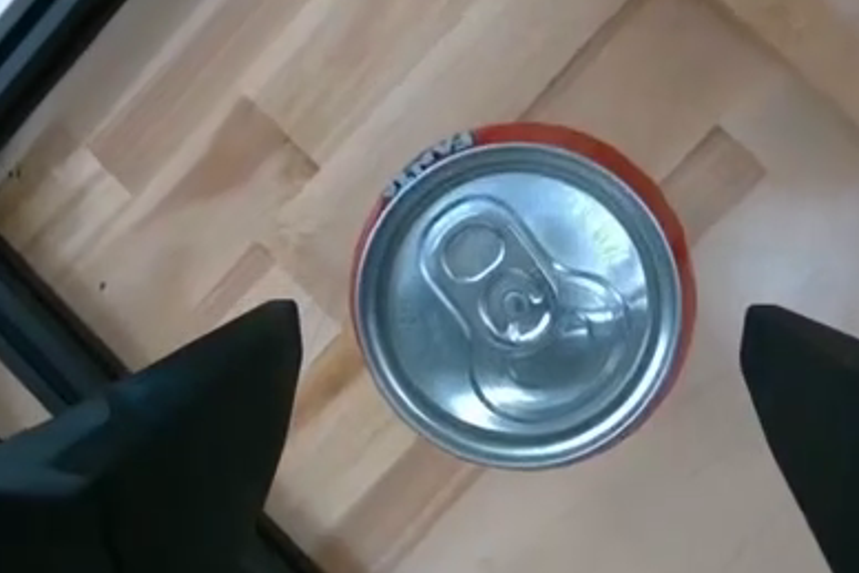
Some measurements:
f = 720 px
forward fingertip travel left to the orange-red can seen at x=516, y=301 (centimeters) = 0.9
